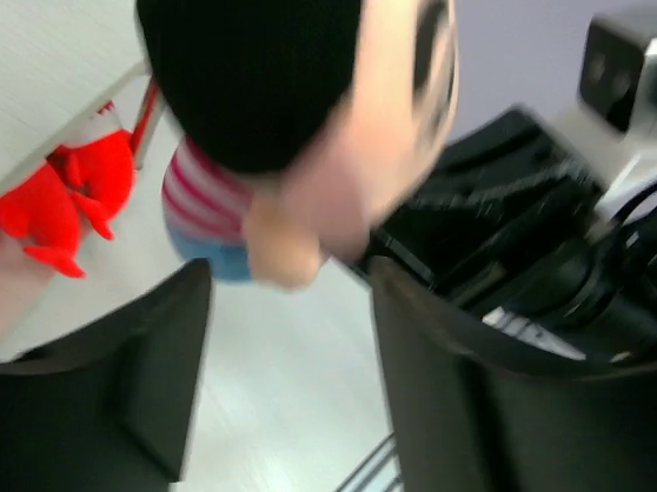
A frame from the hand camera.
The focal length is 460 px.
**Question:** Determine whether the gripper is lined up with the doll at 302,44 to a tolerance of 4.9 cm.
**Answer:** No.

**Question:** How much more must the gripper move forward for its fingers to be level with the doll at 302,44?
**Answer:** 0.027 m.

